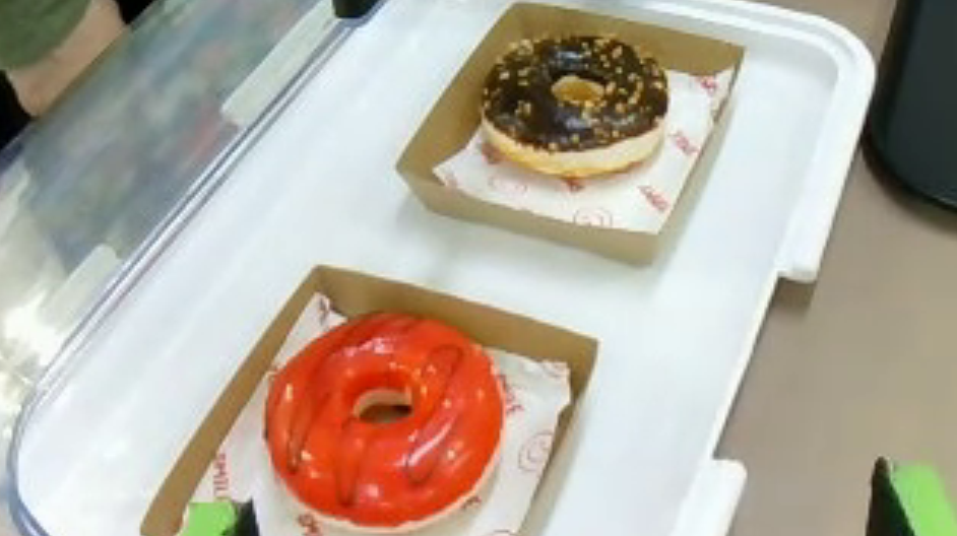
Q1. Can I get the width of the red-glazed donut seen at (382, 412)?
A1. My estimate is 3.7 inches.

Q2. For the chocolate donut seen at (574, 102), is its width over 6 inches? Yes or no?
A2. no

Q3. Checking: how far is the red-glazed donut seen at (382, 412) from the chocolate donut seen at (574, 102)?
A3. I'd say 7.8 inches.

